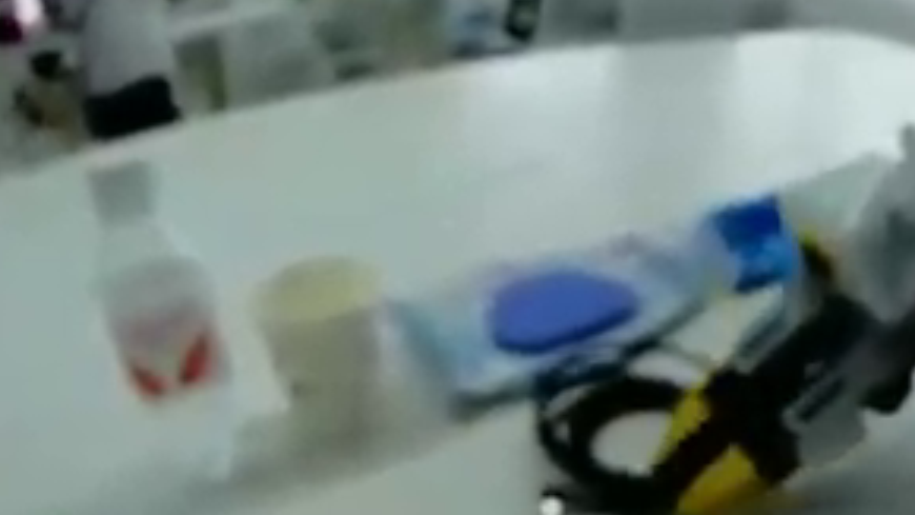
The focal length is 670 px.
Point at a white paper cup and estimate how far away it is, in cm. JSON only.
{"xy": [320, 304], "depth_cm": 33.5}
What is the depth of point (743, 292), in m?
0.48
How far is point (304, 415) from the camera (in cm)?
35.8
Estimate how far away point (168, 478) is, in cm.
33.1
